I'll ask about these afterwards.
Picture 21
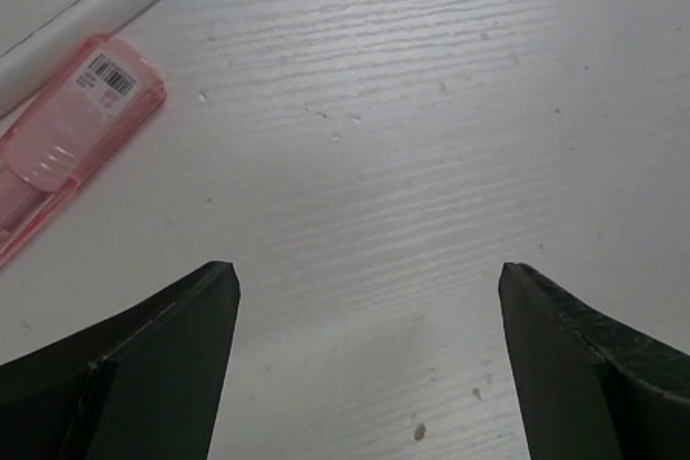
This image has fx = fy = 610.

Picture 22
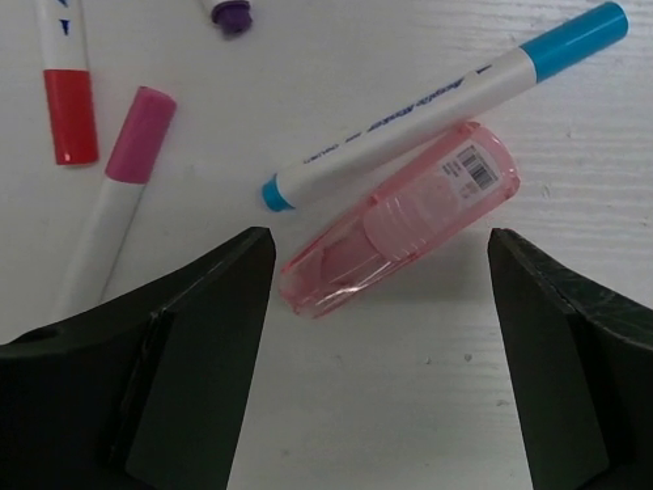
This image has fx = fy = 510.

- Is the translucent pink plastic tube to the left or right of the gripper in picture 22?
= right
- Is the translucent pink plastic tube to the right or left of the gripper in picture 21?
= left
